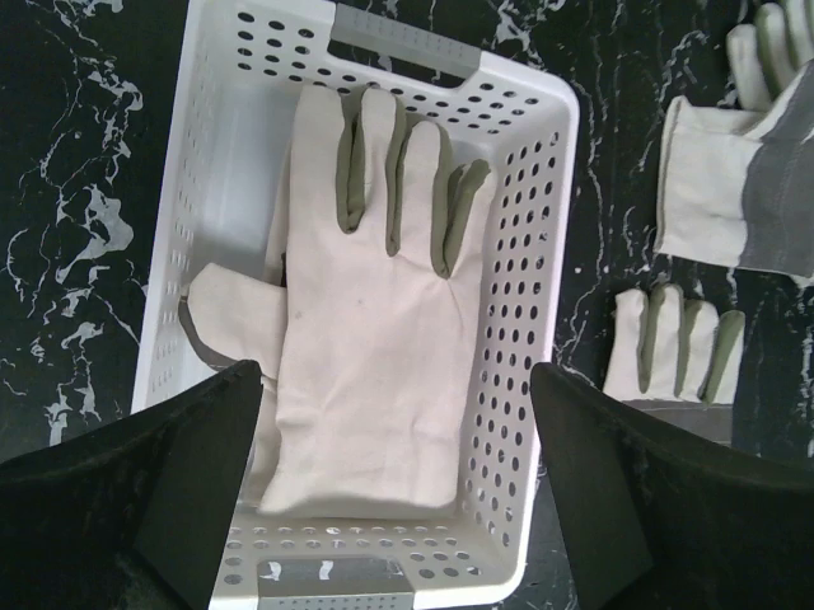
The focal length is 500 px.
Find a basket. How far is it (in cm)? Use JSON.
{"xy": [249, 54], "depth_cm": 27.6}
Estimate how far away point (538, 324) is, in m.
0.287
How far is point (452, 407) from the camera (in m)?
0.323
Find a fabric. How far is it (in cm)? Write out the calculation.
Location: (383, 282)
Endpoints: (362, 518), (399, 103)
Size in the image = √((399 − 362)² + (518 − 103)²) = 417 px
Physical size ≈ 25.7 cm
Distance from the camera = focal length × physical size ÷ size in the image = 500 × 25.7 ÷ 417 = 30.8 cm
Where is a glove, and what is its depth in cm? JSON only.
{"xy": [677, 355], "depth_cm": 39.8}
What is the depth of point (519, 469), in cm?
28.6
